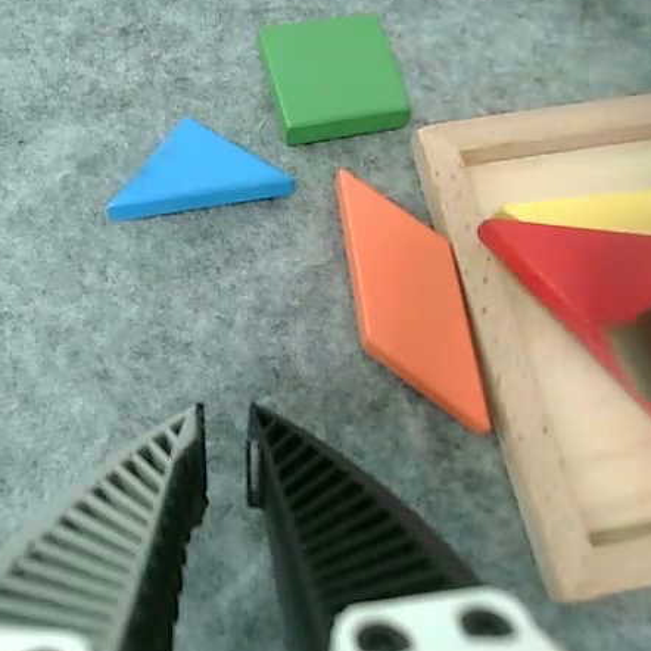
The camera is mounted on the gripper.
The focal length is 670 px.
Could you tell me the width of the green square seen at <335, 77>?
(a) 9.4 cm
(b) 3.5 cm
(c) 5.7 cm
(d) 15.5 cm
(b)
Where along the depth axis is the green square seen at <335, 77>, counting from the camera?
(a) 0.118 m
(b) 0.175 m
(b)
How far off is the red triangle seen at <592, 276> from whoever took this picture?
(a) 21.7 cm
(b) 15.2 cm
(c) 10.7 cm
(b)
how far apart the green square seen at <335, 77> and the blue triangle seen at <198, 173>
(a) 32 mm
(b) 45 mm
(b)
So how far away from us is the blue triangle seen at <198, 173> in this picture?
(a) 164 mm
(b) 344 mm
(a)
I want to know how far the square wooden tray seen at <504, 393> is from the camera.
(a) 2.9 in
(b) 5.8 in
(b)
